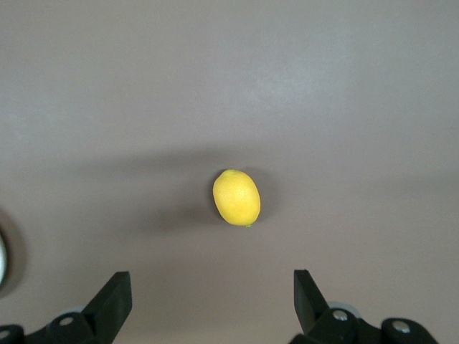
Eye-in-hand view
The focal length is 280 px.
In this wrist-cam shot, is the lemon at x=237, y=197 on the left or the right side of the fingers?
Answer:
right
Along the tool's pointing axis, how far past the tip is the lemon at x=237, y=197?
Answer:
about 22.5 cm
